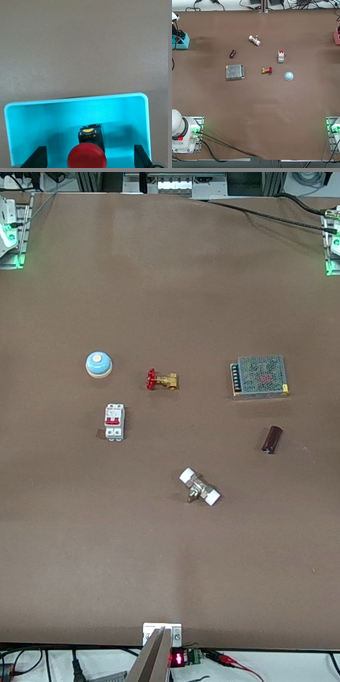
fingers to the cyan bin at column 72, row 111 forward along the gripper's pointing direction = 5 centimetres
sideways and up-down gripper shift to the cyan bin at column 72, row 111 = Left 3 centimetres / up 3 centimetres
the red button at column 87, row 162 observed depth = 14 centimetres
